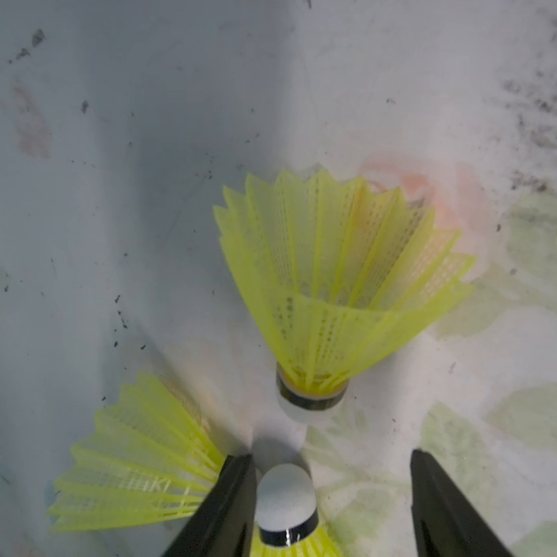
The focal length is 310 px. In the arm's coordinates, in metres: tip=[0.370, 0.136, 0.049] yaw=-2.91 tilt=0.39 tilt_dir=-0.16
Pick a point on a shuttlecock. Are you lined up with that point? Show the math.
Shuttlecock: pixel (290, 534)
Where the gripper would land: (355, 390)
Gap right in the picture ≈ -0.019 m
Gap up in the picture ≈ -0.056 m
Picture right, in the arm's axes = (cos(yaw), sin(yaw)) = (cos(-2.91), sin(-2.91)) = (-0.973, -0.230)
Picture up, in the arm's axes = (-sin(yaw), cos(yaw)) = (0.230, -0.973)
Move = gap right * picture right + gap up * picture up = -0.019 * (-0.973, -0.230) + (-0.056) * (0.230, -0.973) = (0.006, 0.059) m
New position = tip + move = (0.370, 0.136) + (0.006, 0.059) = (0.376, 0.195) m
Distance to move = sqrt(0.006^2 + 0.059^2) = 0.059 m
Lined up (within 0.02 m)? 0.059 >= 0.02, so no
